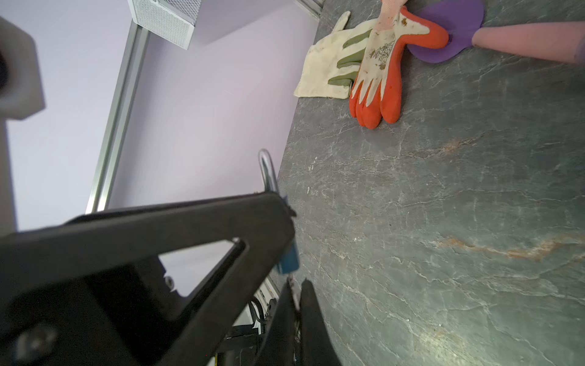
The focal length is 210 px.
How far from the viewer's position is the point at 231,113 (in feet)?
1.824

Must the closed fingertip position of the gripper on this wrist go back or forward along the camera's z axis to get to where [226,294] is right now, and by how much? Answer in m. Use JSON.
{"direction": "back", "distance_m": 0.033}

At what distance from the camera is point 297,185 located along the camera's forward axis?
0.495 metres

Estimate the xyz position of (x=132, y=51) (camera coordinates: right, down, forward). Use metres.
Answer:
(-0.343, -0.246, 0.431)

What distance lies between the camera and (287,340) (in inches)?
2.47

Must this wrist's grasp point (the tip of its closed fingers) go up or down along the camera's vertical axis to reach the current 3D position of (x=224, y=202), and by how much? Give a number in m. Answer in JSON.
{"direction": "up", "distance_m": 0.043}

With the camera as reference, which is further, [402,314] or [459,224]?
[402,314]

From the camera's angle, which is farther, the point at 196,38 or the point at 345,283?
the point at 196,38

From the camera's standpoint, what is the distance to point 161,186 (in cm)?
50.9

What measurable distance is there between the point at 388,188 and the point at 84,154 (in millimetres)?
596

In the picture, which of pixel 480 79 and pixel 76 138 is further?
pixel 76 138

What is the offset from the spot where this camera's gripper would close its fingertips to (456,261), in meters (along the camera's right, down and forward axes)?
(0.167, 0.032, 0.118)

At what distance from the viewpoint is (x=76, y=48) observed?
40.4 cm

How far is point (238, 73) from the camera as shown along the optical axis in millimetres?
551

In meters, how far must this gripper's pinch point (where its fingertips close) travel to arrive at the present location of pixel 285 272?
0.030

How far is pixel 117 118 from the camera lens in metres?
0.439

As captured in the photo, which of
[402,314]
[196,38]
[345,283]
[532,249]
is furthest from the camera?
[196,38]

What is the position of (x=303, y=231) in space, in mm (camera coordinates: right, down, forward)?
(17, 111, 438)

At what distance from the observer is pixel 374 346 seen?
26.5 cm

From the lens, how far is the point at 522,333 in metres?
0.167

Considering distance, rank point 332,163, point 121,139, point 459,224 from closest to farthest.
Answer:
1. point 459,224
2. point 332,163
3. point 121,139

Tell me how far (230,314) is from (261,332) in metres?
0.012

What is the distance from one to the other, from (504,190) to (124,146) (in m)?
0.649

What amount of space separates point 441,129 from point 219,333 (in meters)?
0.291

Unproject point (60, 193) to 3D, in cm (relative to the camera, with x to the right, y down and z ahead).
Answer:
(-48.7, 3.4, 42.4)

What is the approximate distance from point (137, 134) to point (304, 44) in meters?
0.505

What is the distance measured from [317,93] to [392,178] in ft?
0.955
